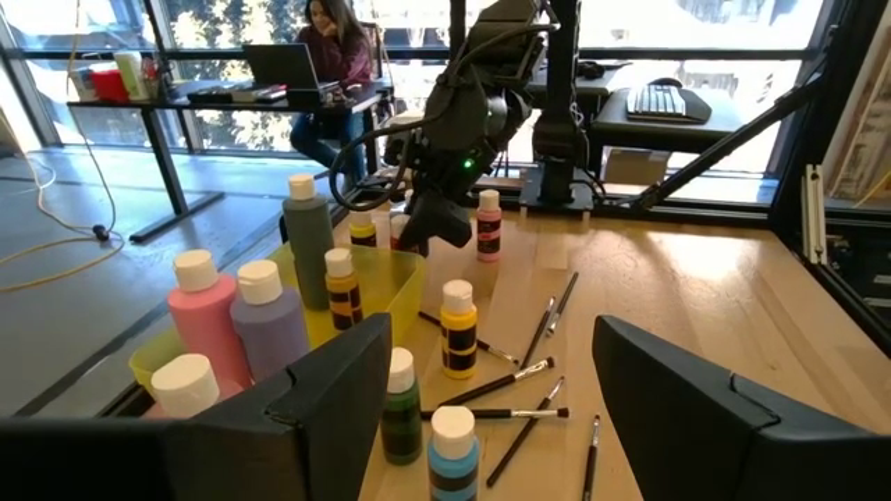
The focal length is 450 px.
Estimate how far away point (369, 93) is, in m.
2.215
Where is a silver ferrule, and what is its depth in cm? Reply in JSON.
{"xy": [533, 369], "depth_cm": 45.5}
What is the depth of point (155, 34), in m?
3.384
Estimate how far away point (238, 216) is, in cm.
284.3
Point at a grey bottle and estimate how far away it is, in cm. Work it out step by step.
Location: (308, 220)
Opposite edges: (299, 176), (324, 308)
Apparent size = sqrt((324 - 299)**2 + (308 - 176)**2) = 134 px
Physical size ~ 16.2 cm
Distance from the camera = focal length * physical size / apparent size = 450 * 16.2 / 134 = 54.4 cm
